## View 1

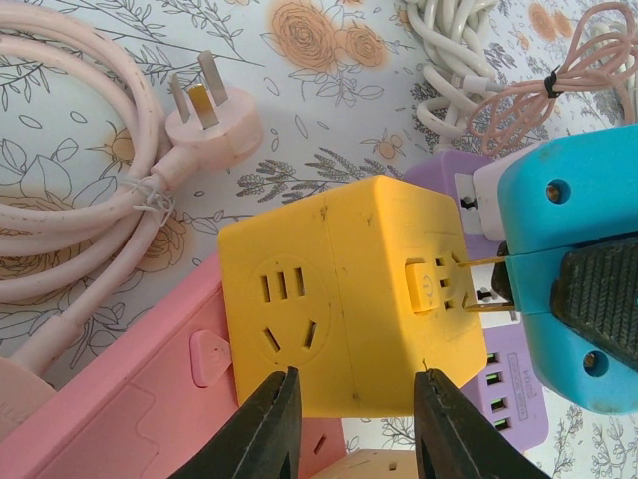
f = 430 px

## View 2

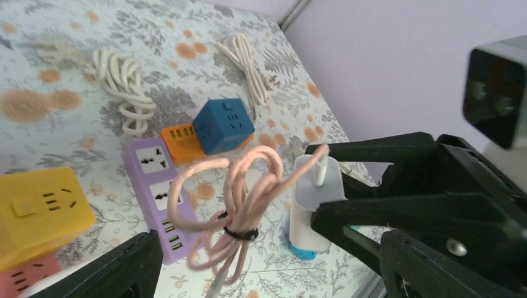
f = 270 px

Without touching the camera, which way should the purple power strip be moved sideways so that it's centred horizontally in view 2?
Right.

